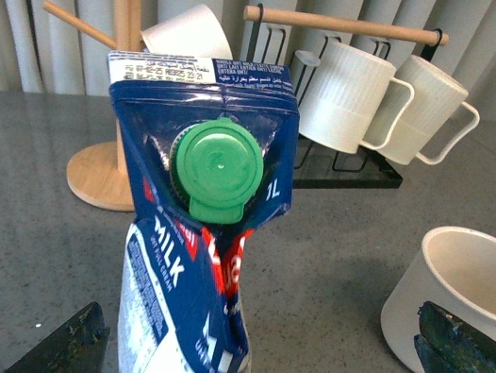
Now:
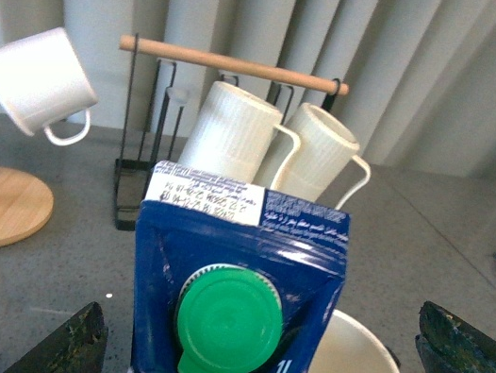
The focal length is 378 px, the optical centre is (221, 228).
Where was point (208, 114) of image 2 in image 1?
[329, 72]
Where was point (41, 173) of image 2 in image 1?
hidden
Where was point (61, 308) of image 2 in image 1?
hidden
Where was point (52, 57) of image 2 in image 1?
[202, 31]
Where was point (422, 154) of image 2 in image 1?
[495, 103]
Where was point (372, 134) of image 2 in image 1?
hidden
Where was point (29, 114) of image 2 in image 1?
hidden
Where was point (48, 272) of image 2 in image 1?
hidden
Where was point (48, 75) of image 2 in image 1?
[200, 47]
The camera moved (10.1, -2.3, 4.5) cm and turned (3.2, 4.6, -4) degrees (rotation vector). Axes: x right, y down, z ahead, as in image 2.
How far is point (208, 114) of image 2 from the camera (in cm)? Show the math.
In image 1: (329, 72)
Lens distortion: small
With the camera's turn undone = (329, 72) rotated by (-3.2, -4.6, 4) degrees = (304, 105)
Disparity in x = 304 - 208 = 96 px
Pixels from centre = 304 - 221 = 83 px
Depth = (focal length * move right - pixels from centre * move ahead) / disparity = (378 * 10.1 - 83 * 4.5) / 96 = (3817.8 - 373.5) / 96 = 3444.3 / 96 = 35.9 cm
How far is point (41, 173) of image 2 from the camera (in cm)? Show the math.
In image 1: hidden, so can't triangulate
Depth by eye ~ 44.7 cm
